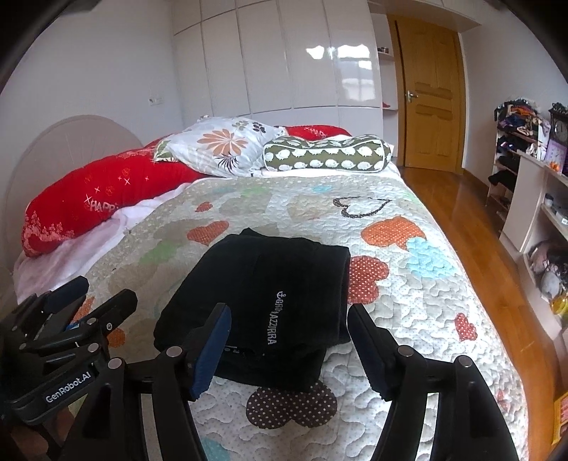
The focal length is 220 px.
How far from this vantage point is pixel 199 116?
6.379 ft

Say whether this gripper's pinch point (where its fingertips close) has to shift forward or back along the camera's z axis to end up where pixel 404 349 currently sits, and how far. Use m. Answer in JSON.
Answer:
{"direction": "back", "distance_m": 0.056}

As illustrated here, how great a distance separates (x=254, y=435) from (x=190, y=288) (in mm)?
176

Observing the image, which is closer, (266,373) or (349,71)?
(266,373)

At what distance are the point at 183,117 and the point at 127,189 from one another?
6.380 feet

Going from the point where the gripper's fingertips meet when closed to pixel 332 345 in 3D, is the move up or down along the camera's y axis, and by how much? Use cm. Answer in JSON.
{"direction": "down", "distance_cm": 5.2}

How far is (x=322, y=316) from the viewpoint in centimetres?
19.9

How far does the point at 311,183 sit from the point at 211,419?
0.57 meters

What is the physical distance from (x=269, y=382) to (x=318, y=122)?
6.991 feet

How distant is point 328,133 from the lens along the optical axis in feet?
3.56

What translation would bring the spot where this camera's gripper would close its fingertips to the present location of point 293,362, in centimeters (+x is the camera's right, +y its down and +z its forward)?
(0.7, 6.2, 4.9)

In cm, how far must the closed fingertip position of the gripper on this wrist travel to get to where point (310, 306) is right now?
8.5

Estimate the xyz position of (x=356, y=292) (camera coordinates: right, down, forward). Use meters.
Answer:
(0.085, 0.049, 0.249)

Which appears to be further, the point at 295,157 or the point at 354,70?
the point at 354,70

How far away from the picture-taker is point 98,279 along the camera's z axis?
0.34m

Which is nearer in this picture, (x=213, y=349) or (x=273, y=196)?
(x=213, y=349)

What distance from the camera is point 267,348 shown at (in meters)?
0.18

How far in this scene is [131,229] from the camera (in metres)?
0.49

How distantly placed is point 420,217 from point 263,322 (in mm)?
368

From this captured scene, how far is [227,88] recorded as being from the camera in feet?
5.64

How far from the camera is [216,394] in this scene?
171 millimetres

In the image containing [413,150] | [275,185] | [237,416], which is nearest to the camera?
[237,416]

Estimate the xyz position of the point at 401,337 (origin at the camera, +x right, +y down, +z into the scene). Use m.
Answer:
(0.123, 0.091, 0.196)

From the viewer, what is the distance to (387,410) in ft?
0.45

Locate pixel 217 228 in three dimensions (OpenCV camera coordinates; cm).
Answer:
(-13.9, -4.7, 43.5)

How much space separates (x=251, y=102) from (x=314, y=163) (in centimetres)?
171.0

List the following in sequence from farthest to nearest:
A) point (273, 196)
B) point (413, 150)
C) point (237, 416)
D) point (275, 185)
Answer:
point (413, 150) > point (275, 185) > point (273, 196) > point (237, 416)
